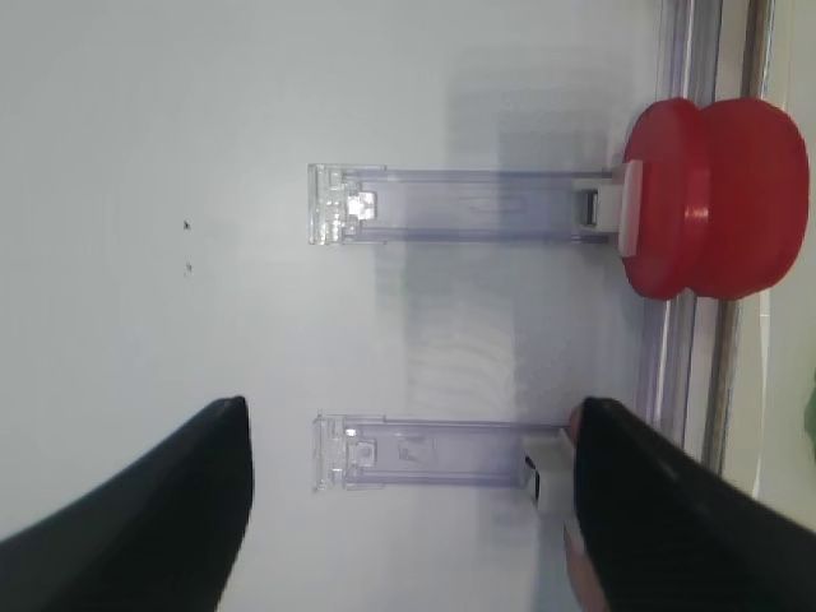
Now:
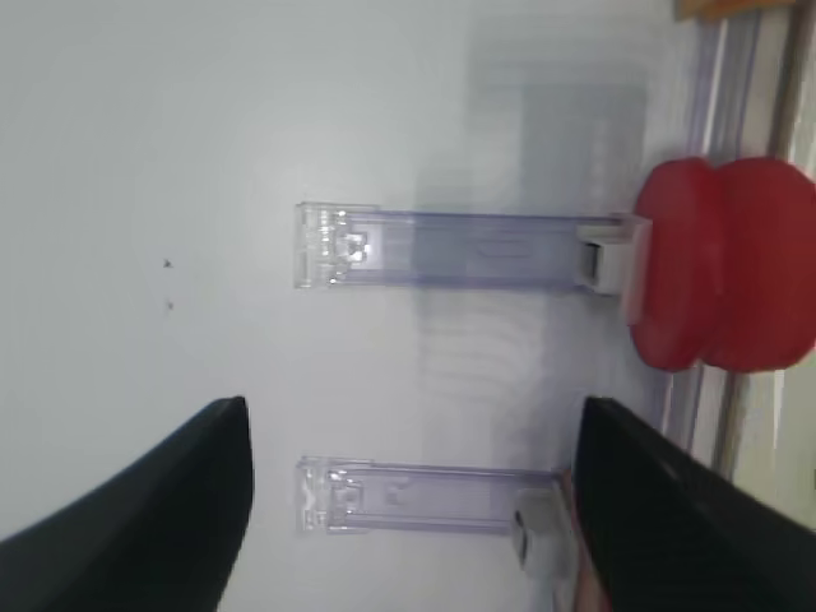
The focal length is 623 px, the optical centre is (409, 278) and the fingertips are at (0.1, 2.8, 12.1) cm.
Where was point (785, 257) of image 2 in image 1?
[768, 182]
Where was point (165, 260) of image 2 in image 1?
[183, 221]
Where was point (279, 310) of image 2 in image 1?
[294, 268]
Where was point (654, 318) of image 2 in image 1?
[648, 250]
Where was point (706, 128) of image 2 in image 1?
[685, 84]
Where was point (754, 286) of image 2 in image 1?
[739, 211]
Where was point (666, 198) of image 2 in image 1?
[654, 138]
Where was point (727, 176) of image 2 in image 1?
[711, 115]
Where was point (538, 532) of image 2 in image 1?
[550, 471]
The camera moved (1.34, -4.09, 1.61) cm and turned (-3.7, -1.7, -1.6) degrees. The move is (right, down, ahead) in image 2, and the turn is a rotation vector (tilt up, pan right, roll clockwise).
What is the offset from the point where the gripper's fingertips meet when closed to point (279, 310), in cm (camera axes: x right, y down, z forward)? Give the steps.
Same point in image 1: (294, 268)
Lens distortion: small
Without the rotation = (294, 268) rotated by (3.7, 1.7, 1.6) degrees = (314, 225)
Shift in y = 225 - 310 = -85 px
Pixels from centre = 225 - 278 = -53 px
Depth = (focal length × move down - pixels from centre × move ahead) / shift = (623 × (-4.09) - (-53) × 1.61) / (-85) = (-2548.07 - (-85.33)) / (-85) = -2462.74 / (-85) = 29.0 cm
Right of the camera = (x - centre x) × depth / focal length = (279 - 409) × 29.0 / 623 = -6.1 cm
Down from the camera = (y - centre y) × depth / focal length = (310 - 278) × 29.0 / 623 = 1.5 cm
From the fingertips = (right, down, depth) - fingertips = (-6.1, 1.5, 29.0) - (0.1, 2.8, 12.1) = (-6.2, -1.3, 16.9) cm
Would the fingertips close on that exact spot? no
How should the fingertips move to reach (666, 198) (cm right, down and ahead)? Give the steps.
Same point in image 1: (654, 138)
Lens distortion: small
Without the rotation = (654, 138) rotated by (3.7, 1.7, 1.6) degrees = (684, 100)
Shift in y = 100 - 198 = -98 px
Pixels from centre = 100 - 278 = -178 px
Depth = (focal length × move down - pixels from centre × move ahead) / shift = (623 × (-4.09) - (-178) × 1.61) / (-98) = (-2548.07 - (-286.58)) / (-98) = -2261.49 / (-98) = 23.1 cm
Right of the camera = (x - centre x) × depth / focal length = (666 - 409) × 23.1 / 623 = 9.5 cm
Down from the camera = (y - centre y) × depth / focal length = (198 - 278) × 23.1 / 623 = -3.0 cm
From the fingertips = (right, down, depth) - fingertips = (9.5, -3.0, 23.1) - (0.1, 2.8, 12.1) = (9.4, -5.8, 11.0) cm
Would the fingertips close on that exact spot? no
